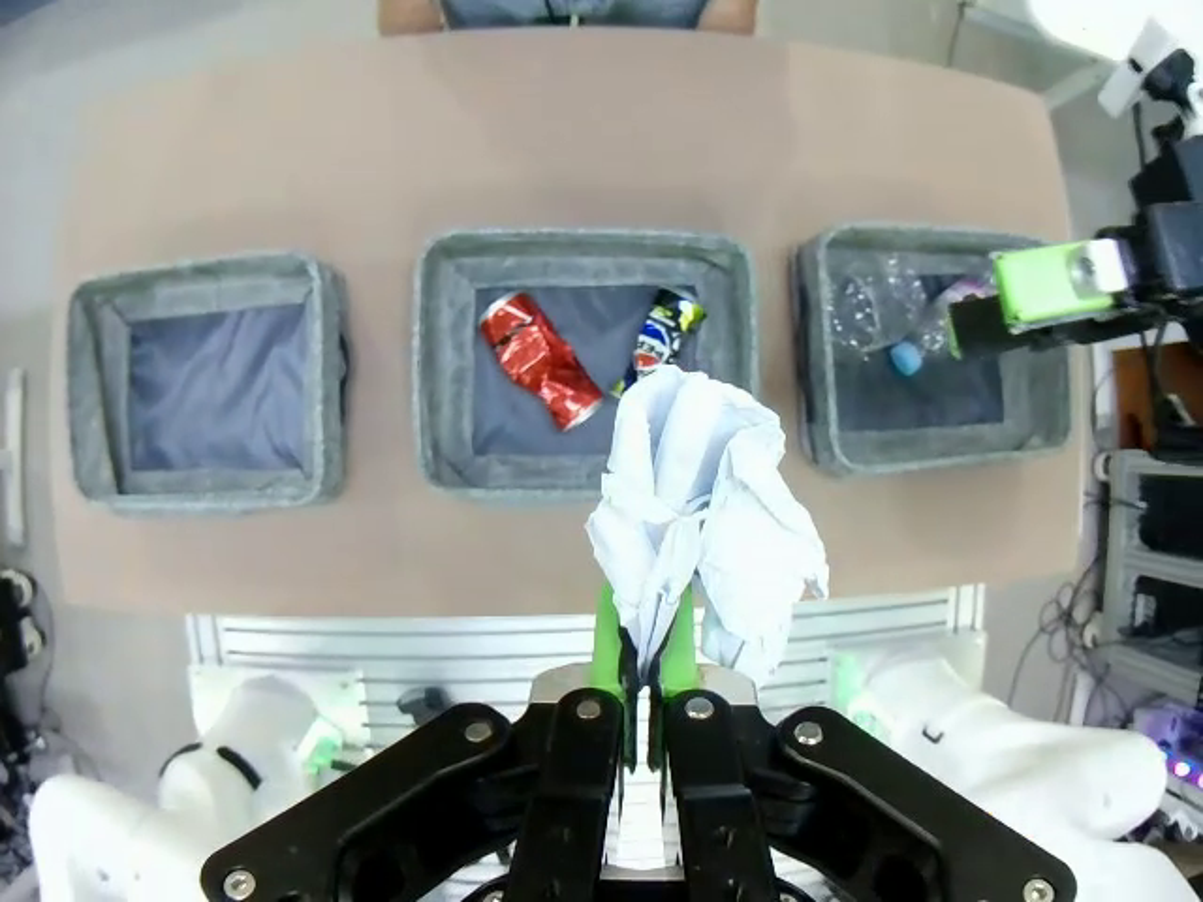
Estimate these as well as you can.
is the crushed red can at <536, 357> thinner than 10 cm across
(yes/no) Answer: yes
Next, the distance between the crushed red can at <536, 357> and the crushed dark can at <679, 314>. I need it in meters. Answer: I'd say 0.129 m.
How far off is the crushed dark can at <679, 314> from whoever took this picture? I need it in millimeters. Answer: Estimated at 585 mm.
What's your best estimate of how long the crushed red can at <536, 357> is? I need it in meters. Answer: Looks like 0.128 m.
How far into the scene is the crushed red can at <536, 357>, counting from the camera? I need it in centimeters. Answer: Depth: 58.4 cm.
